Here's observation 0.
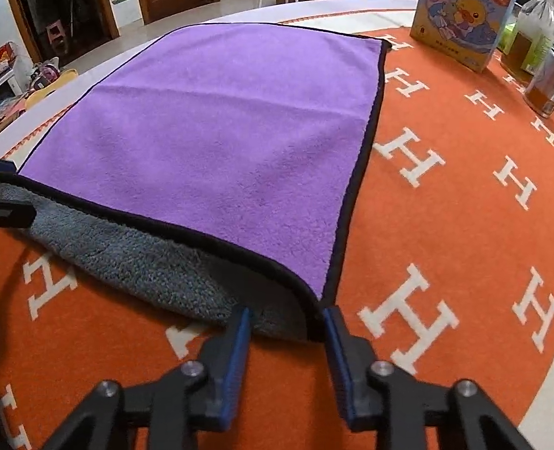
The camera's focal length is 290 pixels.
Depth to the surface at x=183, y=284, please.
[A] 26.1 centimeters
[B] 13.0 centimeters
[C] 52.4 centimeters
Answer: B
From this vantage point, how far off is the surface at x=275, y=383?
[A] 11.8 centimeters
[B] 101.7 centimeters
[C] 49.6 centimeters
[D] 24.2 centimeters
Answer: A
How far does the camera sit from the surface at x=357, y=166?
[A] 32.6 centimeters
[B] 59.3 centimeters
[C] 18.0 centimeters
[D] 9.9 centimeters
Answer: C
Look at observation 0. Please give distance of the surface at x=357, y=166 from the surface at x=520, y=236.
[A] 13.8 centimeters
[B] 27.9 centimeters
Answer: A
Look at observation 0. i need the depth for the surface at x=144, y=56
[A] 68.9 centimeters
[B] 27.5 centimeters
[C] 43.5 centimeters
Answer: B
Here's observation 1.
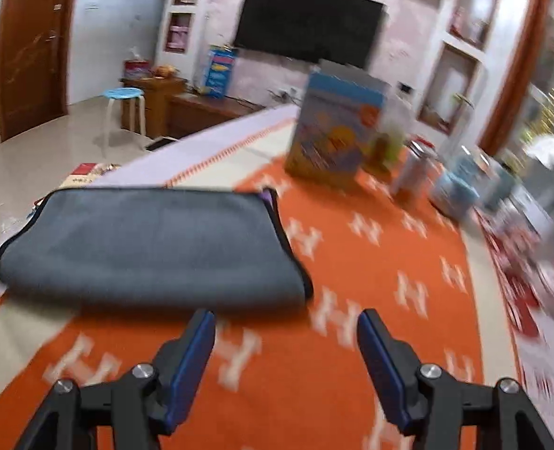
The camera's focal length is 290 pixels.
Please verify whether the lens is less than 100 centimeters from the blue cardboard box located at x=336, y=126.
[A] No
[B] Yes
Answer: B
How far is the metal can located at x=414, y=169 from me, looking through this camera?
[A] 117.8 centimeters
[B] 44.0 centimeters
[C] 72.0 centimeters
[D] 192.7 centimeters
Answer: B
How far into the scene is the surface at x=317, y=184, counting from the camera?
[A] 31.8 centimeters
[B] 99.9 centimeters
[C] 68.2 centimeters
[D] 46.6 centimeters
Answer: D
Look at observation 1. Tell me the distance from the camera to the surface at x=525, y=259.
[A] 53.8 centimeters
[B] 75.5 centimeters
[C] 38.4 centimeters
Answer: C
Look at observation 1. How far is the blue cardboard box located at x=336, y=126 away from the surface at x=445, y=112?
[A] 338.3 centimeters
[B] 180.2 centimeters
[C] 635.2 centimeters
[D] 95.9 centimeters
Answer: B
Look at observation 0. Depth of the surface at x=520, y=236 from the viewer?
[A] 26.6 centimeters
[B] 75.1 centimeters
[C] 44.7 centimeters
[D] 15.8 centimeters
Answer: D
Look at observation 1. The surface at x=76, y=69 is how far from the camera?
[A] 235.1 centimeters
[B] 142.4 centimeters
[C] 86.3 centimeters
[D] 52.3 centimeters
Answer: A
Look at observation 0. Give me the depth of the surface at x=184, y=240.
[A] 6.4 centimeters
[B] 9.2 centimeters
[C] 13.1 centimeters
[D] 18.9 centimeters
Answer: C
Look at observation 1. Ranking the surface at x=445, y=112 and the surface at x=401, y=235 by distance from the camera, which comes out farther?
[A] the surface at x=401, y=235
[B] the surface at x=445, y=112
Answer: B
